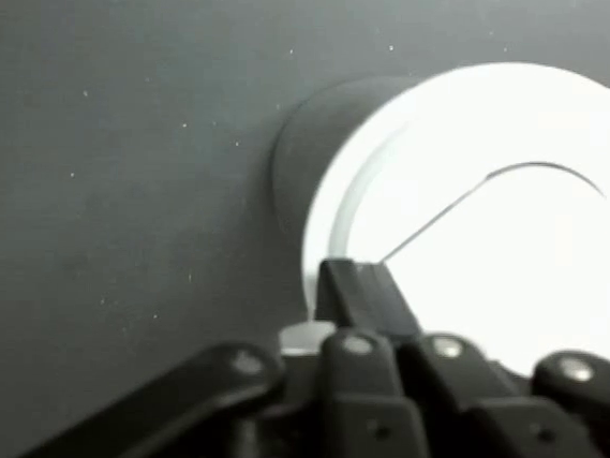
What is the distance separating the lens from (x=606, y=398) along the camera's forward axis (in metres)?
0.119

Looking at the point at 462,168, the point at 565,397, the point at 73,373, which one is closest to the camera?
the point at 565,397

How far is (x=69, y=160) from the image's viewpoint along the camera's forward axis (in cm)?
40.3

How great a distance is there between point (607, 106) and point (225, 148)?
0.258 m

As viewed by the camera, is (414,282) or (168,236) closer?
(414,282)

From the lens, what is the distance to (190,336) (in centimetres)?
42.3

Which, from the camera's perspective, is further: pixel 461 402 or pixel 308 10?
pixel 308 10

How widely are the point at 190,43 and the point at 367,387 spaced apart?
314 millimetres

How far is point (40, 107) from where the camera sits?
0.397 metres

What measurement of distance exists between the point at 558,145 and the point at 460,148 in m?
0.021

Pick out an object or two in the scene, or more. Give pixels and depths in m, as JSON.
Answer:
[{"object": "lid", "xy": [533, 256], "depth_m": 0.174}]

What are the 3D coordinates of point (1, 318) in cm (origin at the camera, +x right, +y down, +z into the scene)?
(-16.6, 4.9, 41.4)

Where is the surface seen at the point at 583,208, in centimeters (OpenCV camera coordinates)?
(5.8, -0.4, 17.4)

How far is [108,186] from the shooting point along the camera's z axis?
40.7 cm

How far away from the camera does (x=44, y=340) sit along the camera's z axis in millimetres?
418

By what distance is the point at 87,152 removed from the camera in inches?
15.86

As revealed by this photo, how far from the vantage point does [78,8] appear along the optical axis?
0.391 metres

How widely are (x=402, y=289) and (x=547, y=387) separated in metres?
0.051
